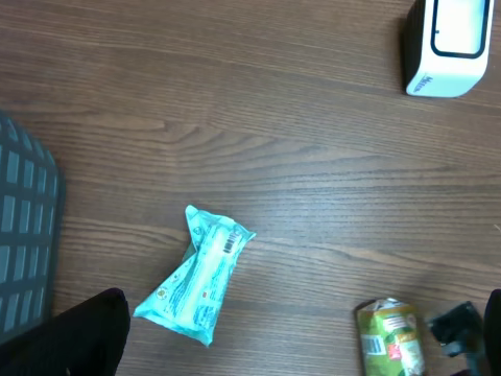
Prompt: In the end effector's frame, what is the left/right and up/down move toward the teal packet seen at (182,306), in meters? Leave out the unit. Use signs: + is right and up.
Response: (-0.12, -0.18)

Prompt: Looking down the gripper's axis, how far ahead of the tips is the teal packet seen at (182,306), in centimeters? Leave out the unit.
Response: 18

